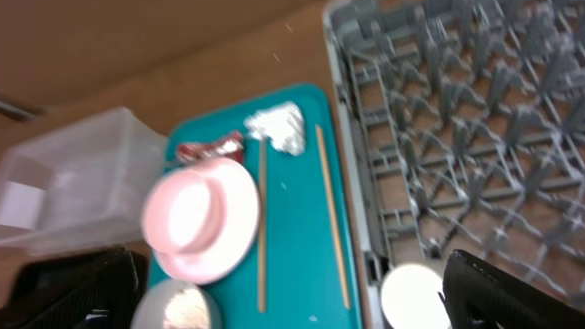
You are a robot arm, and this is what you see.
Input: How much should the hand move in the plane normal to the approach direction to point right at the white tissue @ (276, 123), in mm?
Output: Left 20 millimetres and down 92 millimetres.
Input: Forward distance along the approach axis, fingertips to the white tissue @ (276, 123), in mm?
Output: 369 millimetres.
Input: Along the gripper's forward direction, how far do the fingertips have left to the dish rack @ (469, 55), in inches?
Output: 14.4 inches.
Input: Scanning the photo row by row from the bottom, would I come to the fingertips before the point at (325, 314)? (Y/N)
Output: N.
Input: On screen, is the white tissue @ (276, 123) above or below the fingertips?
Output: Above.
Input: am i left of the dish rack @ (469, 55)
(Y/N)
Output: Y.
